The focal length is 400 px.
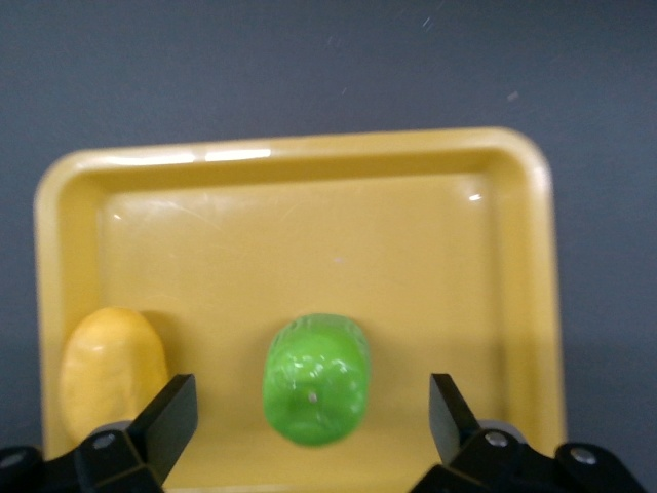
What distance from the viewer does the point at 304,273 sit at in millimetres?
283

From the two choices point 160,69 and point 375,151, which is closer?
point 375,151

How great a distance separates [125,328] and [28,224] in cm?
12.8

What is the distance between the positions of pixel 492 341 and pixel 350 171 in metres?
0.156

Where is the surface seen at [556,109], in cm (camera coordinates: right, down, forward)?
(16.3, -10.0, 28.5)

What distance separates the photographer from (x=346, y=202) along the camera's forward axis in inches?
11.19

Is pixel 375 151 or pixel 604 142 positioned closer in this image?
pixel 375 151

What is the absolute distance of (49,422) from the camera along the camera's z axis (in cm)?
25.2

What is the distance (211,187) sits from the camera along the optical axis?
28.6 centimetres

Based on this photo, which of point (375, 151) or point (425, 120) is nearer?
point (375, 151)

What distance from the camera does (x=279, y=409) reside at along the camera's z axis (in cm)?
20.6

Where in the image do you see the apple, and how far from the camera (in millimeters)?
[317,379], 203 millimeters

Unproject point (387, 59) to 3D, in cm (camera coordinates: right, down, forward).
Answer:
(4.1, -13.7, 28.7)

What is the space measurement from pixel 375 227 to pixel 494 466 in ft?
0.659

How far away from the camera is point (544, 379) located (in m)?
0.254

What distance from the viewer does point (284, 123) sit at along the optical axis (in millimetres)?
287

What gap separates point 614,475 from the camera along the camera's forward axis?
0.295 feet

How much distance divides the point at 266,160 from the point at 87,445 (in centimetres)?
19.7
